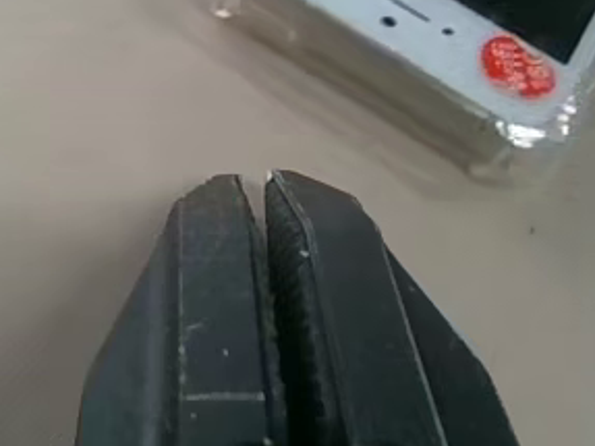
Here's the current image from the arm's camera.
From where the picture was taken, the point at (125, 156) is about 11cm away.
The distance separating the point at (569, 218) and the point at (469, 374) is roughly 6cm.
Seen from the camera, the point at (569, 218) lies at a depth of 12cm.
